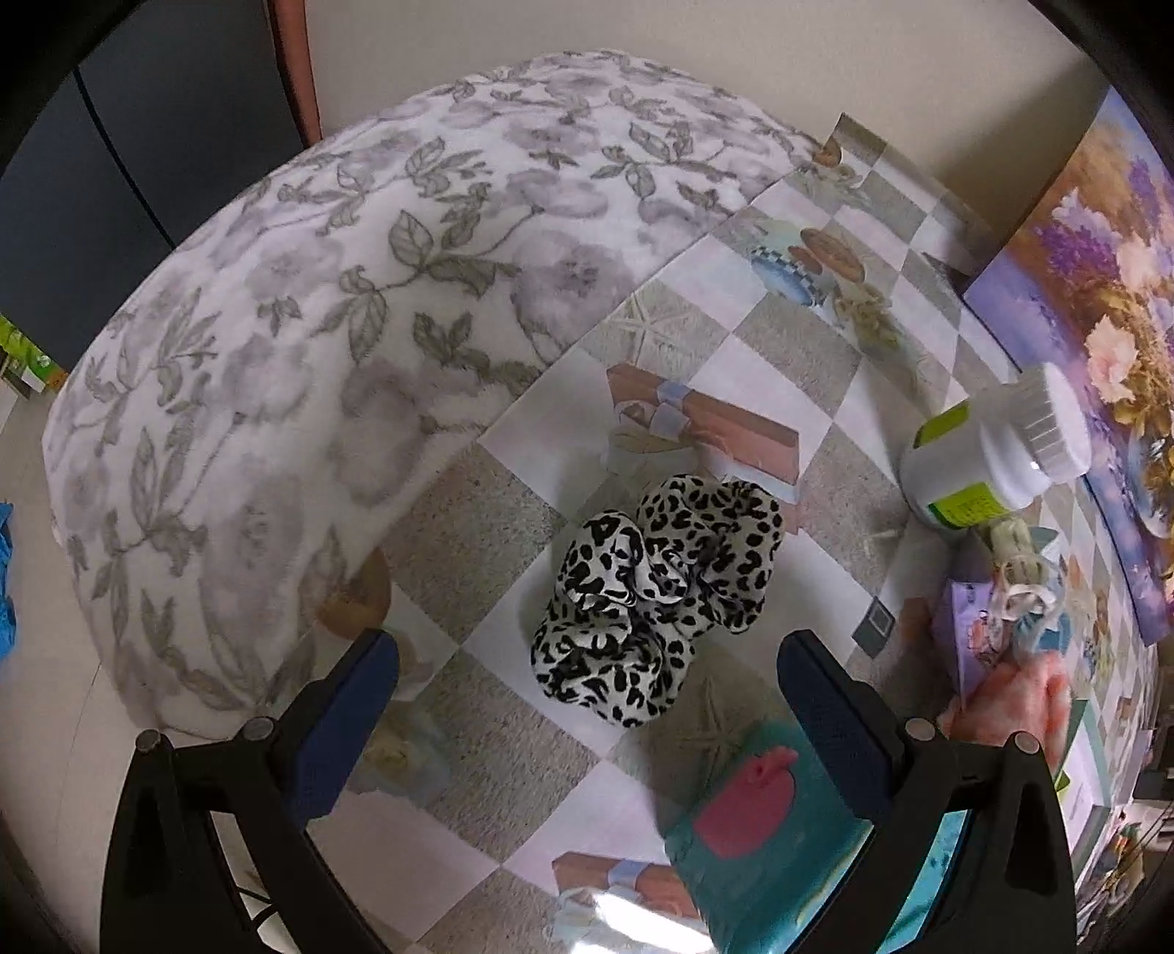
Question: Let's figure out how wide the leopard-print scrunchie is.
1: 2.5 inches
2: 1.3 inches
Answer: 1: 2.5 inches

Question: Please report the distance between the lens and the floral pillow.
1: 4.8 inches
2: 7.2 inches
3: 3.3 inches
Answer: 2: 7.2 inches

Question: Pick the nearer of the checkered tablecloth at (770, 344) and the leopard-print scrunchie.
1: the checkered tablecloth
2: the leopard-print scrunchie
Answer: 2: the leopard-print scrunchie

